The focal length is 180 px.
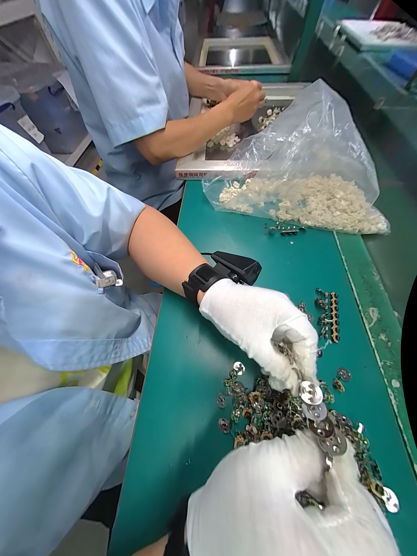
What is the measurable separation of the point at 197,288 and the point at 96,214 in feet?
0.516

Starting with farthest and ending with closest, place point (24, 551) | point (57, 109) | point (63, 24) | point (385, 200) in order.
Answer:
point (57, 109)
point (385, 200)
point (63, 24)
point (24, 551)

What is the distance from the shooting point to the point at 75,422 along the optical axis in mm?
173

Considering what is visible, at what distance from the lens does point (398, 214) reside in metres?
0.479

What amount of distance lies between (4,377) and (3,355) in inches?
0.69

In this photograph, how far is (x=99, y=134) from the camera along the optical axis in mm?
460

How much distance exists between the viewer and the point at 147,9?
1.066 feet

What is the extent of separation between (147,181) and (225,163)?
0.288 meters

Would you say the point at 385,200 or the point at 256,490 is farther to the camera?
the point at 385,200

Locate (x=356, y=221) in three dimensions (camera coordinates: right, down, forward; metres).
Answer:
(0.275, -0.105, 0.328)

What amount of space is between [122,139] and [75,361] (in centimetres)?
41.3

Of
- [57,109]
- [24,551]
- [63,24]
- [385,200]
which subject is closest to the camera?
[24,551]

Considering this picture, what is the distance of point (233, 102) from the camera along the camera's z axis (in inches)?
17.52

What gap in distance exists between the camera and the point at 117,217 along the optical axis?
0.258m

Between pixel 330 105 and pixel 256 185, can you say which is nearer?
pixel 330 105

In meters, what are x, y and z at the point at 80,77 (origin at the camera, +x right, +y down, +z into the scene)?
(-0.262, -0.412, 0.361)

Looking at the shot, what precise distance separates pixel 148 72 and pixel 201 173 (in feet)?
0.610

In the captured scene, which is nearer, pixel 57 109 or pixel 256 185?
pixel 256 185

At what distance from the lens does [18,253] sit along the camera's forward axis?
0.152 meters

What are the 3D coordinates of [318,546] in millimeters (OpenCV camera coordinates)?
(53, 130, 85)

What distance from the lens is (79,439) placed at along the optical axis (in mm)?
179

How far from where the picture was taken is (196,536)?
108mm

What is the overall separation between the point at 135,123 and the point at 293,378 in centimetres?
48.0
